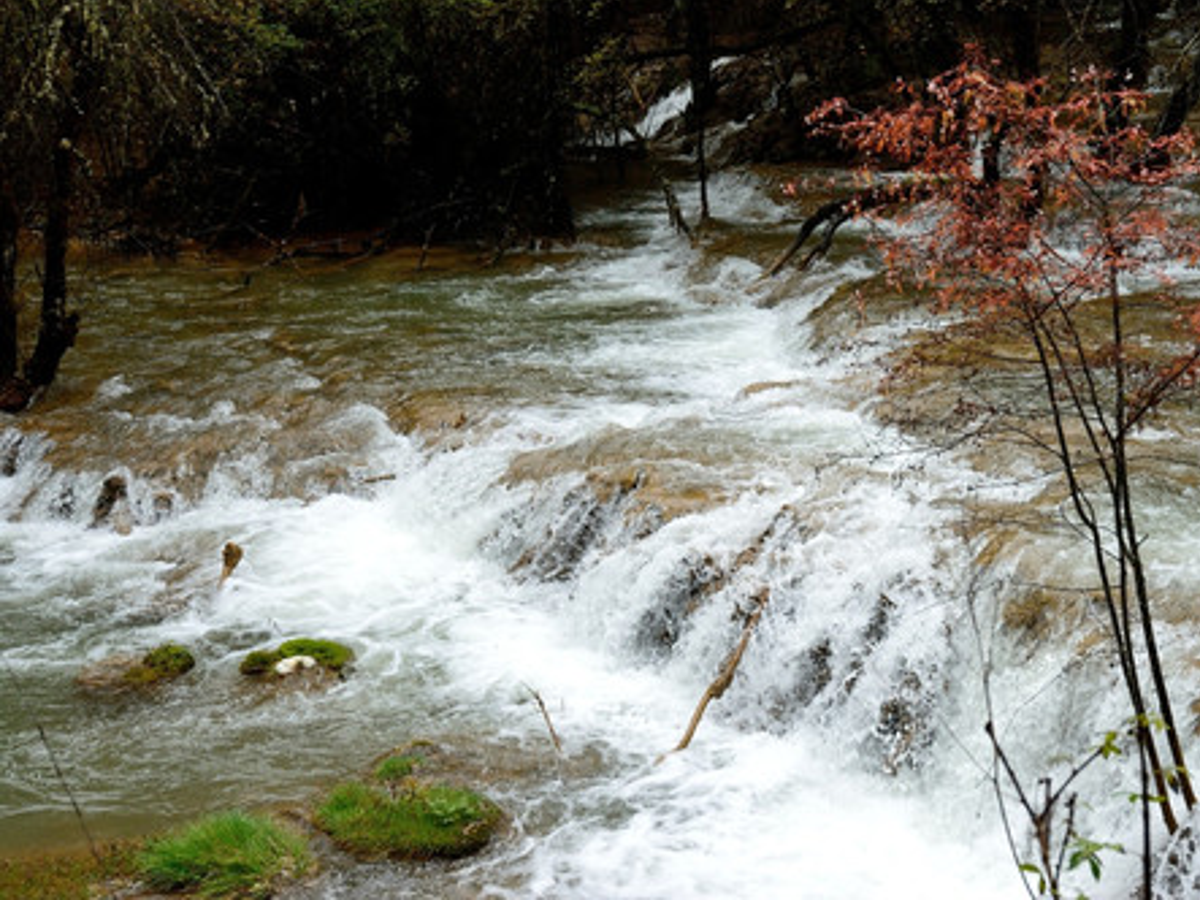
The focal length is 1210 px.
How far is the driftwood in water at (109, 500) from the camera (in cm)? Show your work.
Endpoints: (119, 475), (99, 525)
True size ≈ 44.3 cm
Apparent size = sqrt((119 - 99)^2 + (525 - 475)^2) = 54 px
Depth = focal length * true size / apparent size = 1210 * 44.3 / 54 = 992.6 cm
